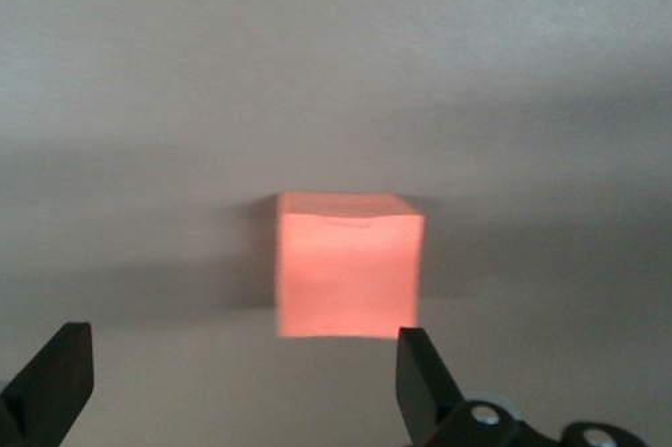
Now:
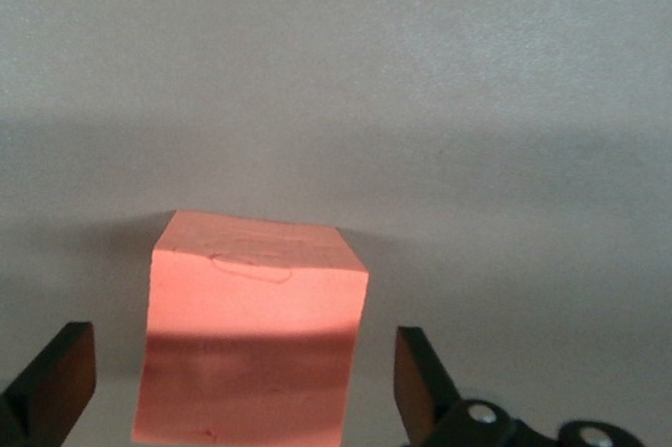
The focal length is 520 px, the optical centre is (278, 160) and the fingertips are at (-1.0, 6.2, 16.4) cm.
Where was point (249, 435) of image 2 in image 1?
[355, 327]
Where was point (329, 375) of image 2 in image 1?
[402, 294]
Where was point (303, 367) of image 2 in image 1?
[385, 287]
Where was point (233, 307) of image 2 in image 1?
[337, 245]
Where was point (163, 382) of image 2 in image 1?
[297, 299]
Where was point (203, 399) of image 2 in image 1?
[323, 308]
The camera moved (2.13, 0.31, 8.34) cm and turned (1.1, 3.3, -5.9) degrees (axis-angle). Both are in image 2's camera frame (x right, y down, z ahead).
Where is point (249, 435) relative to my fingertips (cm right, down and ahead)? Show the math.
Match in image 1: (355, 327)
Lens distortion: small
Corrected for the turn = (355, 327) rotated by (-1.1, -3.3, 5.9) degrees = (307, 343)
Parallax in y = 343 − 435 = -92 px
Pixels from centre = 343 − 160 = 183 px
Depth = (focal length × move down − pixels from centre × move ahead) ÷ parallax = (520 × 0.31 − 183 × 8.34) ÷ (-92) = (161.2 − 1526.22) ÷ (-92) = -1365.02 ÷ (-92) = 14.8 cm
Right of the camera = (x − centre x) × depth ÷ focal length = (249 − 278) × 14.8 ÷ 520 = -0.8 cm
Down from the camera = (y − centre y) × depth ÷ focal length = (435 − 160) × 14.8 ÷ 520 = 7.8 cm
From the fingertips = (right, down, depth) − fingertips = (-0.8, 7.8, 14.8) − (-1.0, 6.2, 16.4) = (0.2, 1.6, -1.6) cm
Between the fingers? maybe
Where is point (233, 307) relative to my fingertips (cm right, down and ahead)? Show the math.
Match in image 1: (337, 245)
Lens distortion: small
Corrected for the turn = (337, 245) rotated by (-1.1, -3.3, 5.9) degrees = (297, 259)
Parallax in x = 297 − 233 = 64 px
Pixels from centre = 297 − 278 = 19 px
Depth = (focal length × move right − pixels from centre × move ahead) ÷ parallax = (520 × 2.13 − 19 × 8.34) ÷ 64 = (1107.6 − 158.46) ÷ 64 = 949.14 ÷ 64 = 14.8 cm
Right of the camera = (x − centre x) × depth ÷ focal length = (233 − 278) × 14.8 ÷ 520 = -1.3 cm
Down from the camera = (y − centre y) × depth ÷ focal length = (307 − 160) × 14.8 ÷ 520 = 4.2 cm
From the fingertips = (right, down, depth) − fingertips = (-1.3, 4.2, 14.8) − (-1.0, 6.2, 16.4) = (-0.3, -2.0, -1.6) cm
Between the fingers? no
